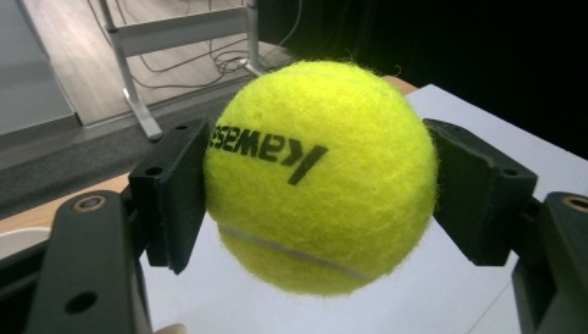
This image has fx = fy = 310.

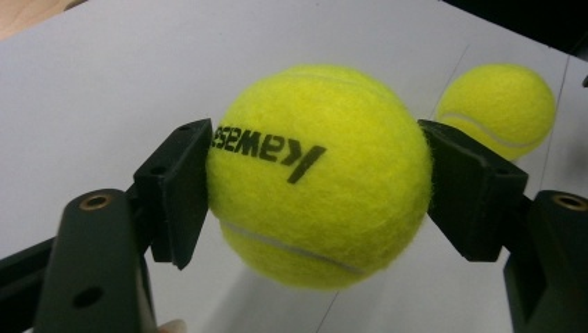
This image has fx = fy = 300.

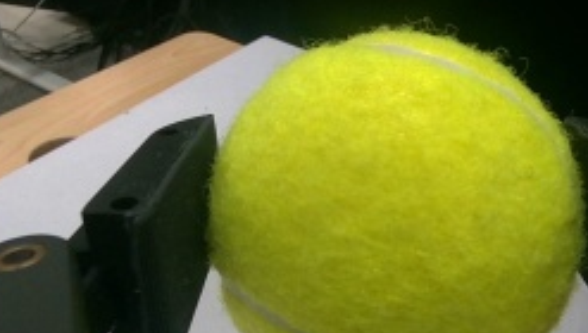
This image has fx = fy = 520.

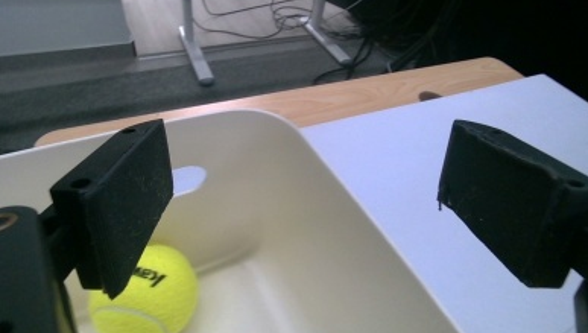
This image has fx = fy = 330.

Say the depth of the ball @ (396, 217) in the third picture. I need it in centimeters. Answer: approx. 7.0 centimeters
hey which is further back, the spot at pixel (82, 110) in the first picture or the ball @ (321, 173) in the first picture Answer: the spot at pixel (82, 110) in the first picture
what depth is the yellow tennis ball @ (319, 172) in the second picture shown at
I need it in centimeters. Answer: approx. 7.5 centimeters
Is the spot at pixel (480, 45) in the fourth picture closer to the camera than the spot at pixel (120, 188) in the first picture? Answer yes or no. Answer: no
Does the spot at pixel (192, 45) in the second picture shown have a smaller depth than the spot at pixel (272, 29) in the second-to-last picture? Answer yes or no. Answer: yes
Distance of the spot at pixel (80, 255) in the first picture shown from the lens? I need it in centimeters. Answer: approx. 5.7 centimeters
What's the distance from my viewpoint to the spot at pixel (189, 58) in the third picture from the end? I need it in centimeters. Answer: approx. 24.2 centimeters
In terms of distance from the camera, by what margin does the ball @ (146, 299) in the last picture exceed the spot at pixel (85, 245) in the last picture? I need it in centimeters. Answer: approx. 12.5 centimeters
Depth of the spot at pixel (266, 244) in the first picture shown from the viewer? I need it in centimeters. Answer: approx. 8.5 centimeters
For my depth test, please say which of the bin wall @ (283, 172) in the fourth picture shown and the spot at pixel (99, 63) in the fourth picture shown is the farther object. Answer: the spot at pixel (99, 63) in the fourth picture shown
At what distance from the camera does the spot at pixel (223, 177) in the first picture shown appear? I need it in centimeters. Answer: approx. 9.1 centimeters
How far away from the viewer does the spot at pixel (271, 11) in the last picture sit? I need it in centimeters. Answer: approx. 216.9 centimeters
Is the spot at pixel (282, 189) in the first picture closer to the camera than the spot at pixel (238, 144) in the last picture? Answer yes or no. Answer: yes
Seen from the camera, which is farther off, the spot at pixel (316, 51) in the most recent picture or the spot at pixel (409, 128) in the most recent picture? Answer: the spot at pixel (316, 51) in the most recent picture
